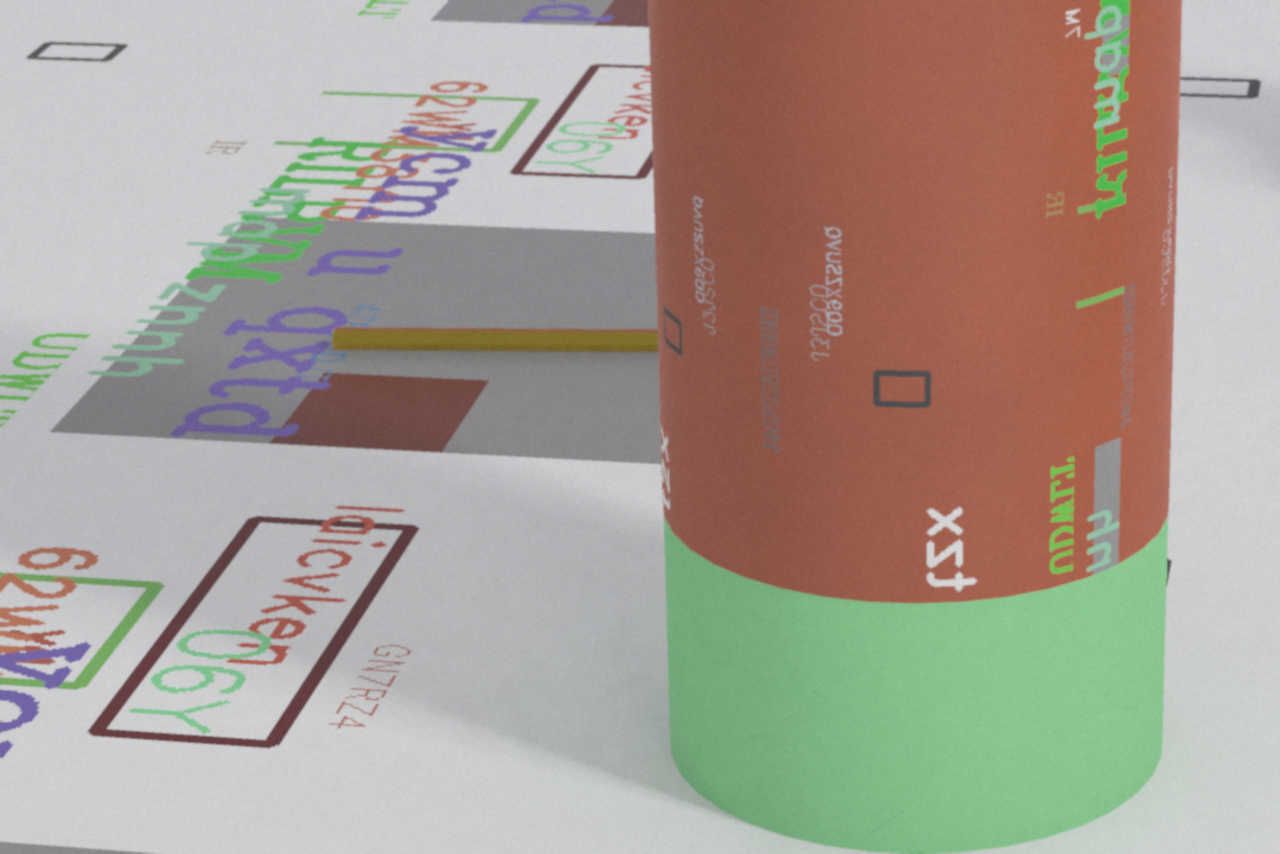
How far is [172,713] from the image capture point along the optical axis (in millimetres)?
599

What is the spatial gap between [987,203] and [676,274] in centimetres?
5.1

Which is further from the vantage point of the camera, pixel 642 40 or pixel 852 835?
pixel 642 40

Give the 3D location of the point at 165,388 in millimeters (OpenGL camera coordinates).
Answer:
(-92, 7, -732)

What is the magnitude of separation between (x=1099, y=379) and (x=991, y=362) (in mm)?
19

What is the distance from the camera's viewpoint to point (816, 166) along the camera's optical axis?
1.684 feet

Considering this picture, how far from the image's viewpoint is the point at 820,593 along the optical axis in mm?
537

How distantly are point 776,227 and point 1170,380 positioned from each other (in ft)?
0.23

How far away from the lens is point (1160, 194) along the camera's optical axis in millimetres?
533

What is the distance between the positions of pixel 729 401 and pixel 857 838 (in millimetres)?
68

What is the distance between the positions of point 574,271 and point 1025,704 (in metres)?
0.27

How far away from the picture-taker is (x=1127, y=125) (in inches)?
20.47

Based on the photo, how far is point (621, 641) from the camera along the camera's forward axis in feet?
2.03

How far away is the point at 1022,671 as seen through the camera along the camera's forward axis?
54.1 centimetres

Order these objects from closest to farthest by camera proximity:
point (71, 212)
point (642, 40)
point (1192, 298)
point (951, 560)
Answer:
1. point (951, 560)
2. point (1192, 298)
3. point (71, 212)
4. point (642, 40)

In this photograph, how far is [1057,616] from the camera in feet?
1.77

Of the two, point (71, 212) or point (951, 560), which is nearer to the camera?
point (951, 560)

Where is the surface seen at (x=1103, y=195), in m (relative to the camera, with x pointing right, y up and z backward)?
(0.064, 0.032, -0.521)

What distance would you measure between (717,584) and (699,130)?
6.9cm

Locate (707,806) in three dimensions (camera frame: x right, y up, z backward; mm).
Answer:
(10, -57, -565)

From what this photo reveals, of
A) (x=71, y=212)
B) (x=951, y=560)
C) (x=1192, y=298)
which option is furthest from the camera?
(x=71, y=212)

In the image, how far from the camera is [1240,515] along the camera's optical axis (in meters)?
0.66

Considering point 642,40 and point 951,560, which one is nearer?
point 951,560
